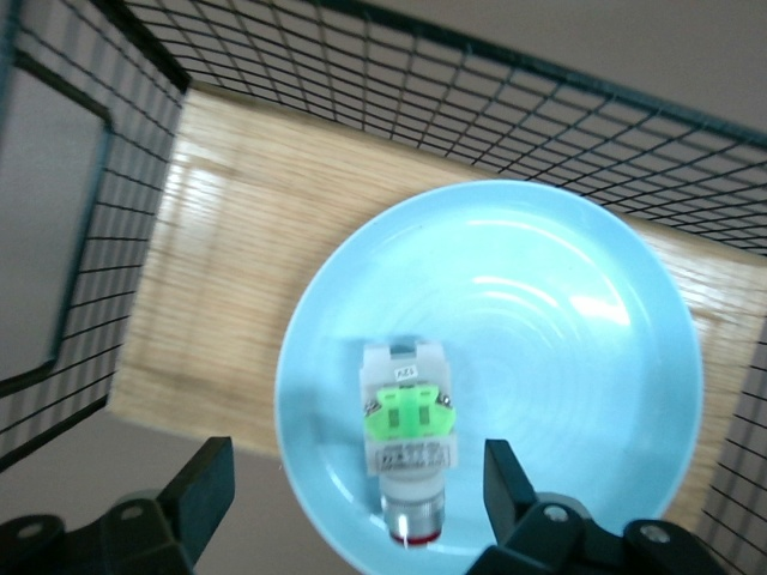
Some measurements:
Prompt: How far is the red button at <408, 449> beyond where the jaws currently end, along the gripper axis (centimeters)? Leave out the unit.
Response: 1.9

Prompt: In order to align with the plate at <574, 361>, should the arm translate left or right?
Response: right

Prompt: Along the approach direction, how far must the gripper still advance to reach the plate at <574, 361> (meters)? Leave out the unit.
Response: 0.049

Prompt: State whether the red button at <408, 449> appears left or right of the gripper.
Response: right

